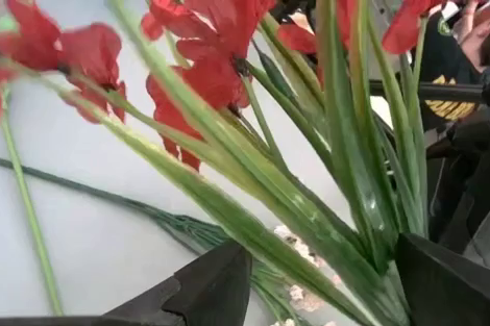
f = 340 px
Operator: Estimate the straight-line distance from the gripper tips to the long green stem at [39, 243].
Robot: around 22.5 cm
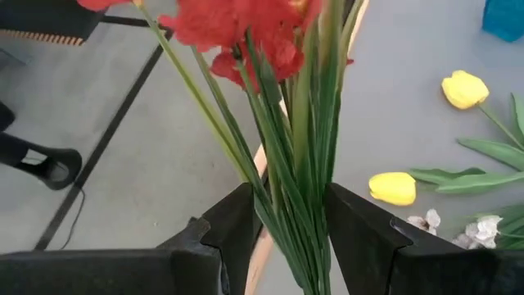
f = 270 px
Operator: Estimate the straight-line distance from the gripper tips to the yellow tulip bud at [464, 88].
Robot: around 29.2 cm
